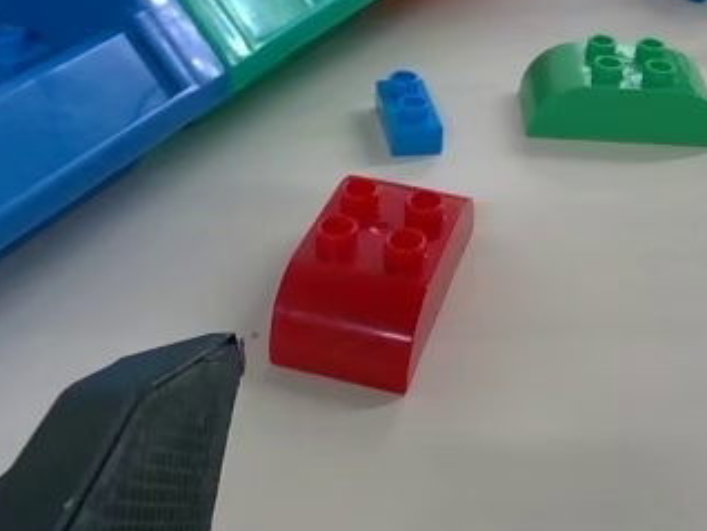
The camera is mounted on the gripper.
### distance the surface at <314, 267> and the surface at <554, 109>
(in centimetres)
Approximately 11 centimetres.

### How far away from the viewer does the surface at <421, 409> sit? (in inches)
Roughly 7 inches from the viewpoint.

